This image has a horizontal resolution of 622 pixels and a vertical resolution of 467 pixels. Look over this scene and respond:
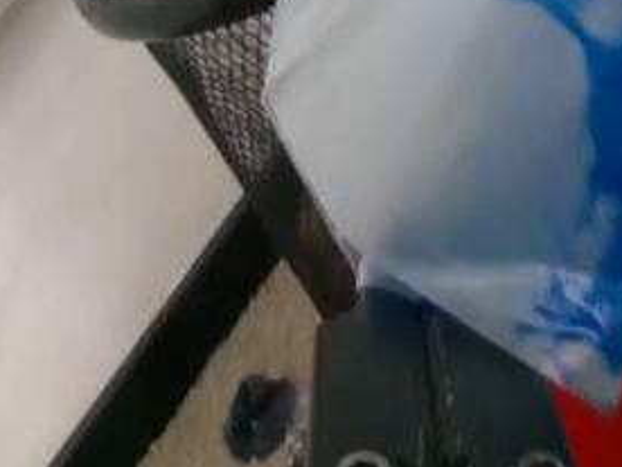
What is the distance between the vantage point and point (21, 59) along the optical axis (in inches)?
16.77

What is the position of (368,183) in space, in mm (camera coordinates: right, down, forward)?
(9, -5, 107)

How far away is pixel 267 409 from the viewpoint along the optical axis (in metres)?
0.470

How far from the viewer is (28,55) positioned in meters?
0.428

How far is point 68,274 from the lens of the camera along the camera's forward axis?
0.461 meters

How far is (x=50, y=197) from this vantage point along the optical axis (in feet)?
1.470

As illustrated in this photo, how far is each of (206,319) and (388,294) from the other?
1.374 feet

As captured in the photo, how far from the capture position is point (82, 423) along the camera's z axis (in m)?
0.478

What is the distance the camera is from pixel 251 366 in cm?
50.0

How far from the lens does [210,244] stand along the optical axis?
1.704 feet

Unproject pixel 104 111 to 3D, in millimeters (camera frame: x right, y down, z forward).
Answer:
(-127, -56, 463)

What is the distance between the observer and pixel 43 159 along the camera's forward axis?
0.443 m

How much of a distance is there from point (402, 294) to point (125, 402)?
41.1 centimetres

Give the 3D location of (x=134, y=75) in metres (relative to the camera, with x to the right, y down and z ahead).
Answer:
(-0.111, -0.074, 0.471)
